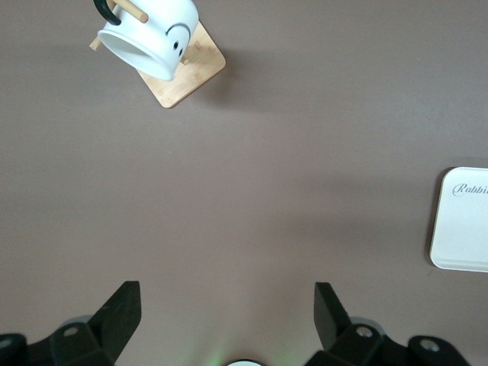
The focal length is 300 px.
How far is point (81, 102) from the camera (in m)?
0.628
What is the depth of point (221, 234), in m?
0.657
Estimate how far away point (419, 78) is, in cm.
57.9
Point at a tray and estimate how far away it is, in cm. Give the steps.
Location: (461, 221)
Edges: (457, 167), (457, 270)
Size in the image = 270 - 167 = 103 px
True size ~ 22.4 cm
Distance = focal length * true size / size in the image = 300 * 22.4 / 103 = 65.2 cm
